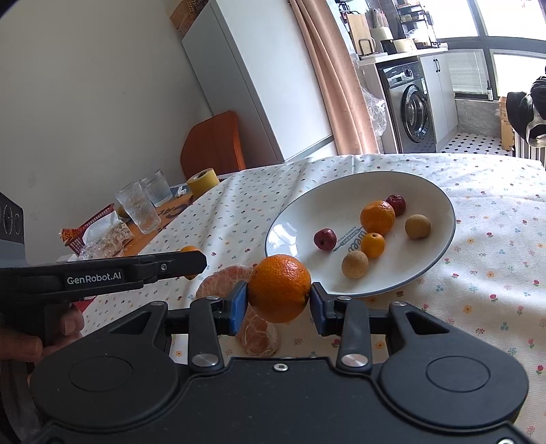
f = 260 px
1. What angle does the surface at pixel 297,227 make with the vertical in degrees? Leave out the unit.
49
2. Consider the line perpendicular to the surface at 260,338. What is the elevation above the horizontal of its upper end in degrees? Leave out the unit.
59
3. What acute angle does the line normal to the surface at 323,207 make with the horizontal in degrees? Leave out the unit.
50
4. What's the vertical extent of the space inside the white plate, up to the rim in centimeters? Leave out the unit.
3
